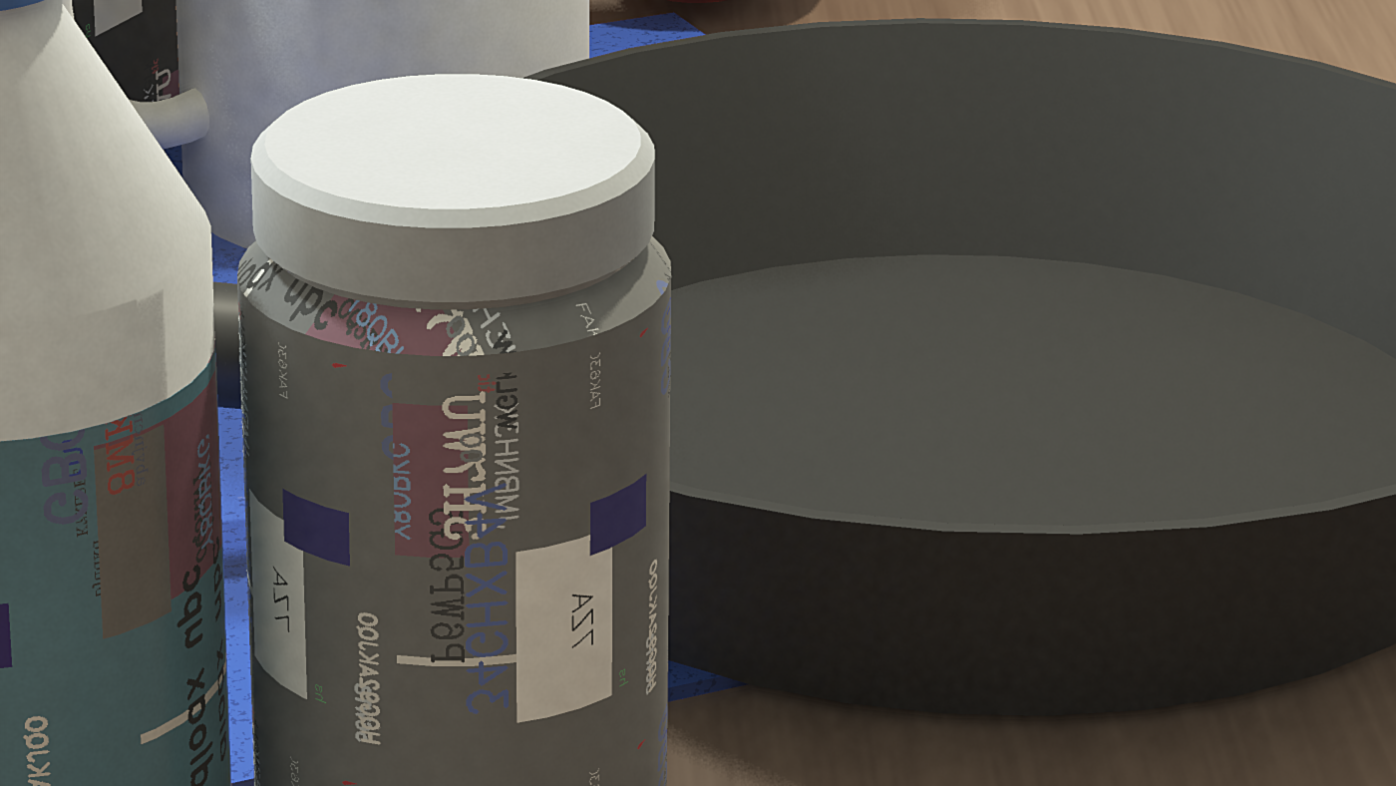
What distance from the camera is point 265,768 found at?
673 millimetres

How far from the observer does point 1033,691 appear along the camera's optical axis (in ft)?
2.437

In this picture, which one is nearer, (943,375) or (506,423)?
(506,423)

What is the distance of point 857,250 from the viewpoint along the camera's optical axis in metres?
0.917

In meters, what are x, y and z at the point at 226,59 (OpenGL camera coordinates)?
(-0.095, 0.067, -0.914)

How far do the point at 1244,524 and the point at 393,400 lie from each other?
15.4 cm

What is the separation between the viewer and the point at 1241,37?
3.475ft

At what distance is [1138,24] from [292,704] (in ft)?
1.499

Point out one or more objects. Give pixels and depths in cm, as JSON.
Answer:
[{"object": "pan", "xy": [1016, 360], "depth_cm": 87.1}]

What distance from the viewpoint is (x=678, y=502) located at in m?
0.722

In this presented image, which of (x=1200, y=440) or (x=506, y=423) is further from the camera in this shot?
(x=1200, y=440)

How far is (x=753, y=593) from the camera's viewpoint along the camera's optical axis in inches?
28.94

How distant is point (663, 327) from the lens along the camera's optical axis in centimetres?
65.0

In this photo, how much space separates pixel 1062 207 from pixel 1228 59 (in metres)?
0.045

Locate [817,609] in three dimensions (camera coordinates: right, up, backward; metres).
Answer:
(0.019, -0.035, -0.732)

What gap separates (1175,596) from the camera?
0.725m

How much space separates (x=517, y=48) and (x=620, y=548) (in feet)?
0.912

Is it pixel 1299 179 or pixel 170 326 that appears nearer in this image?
pixel 170 326
